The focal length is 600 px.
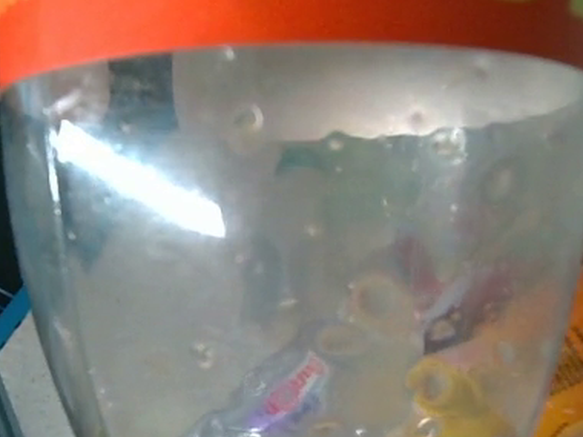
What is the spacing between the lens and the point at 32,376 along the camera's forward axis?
57.1 cm

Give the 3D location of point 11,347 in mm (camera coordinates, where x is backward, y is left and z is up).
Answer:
(-634, 299, -138)

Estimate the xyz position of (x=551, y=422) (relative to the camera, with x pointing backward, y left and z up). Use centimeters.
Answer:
(-22.3, -10.0, -7.8)

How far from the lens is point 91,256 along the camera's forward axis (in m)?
0.056

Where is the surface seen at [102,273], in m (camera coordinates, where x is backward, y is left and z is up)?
(-0.056, 0.018, -0.005)

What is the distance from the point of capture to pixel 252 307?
5.4 cm

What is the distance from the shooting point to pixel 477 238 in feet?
0.186

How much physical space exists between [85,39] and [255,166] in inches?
0.71

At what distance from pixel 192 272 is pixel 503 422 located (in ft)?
0.116

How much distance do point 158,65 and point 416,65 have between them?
22mm

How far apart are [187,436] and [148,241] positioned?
0.019 meters

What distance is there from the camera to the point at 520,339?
0.061 meters

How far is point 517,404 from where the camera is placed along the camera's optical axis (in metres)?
0.062

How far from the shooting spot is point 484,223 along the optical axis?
0.057 meters

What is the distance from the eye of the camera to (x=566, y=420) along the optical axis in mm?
222

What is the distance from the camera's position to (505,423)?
60 millimetres

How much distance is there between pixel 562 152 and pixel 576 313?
186mm
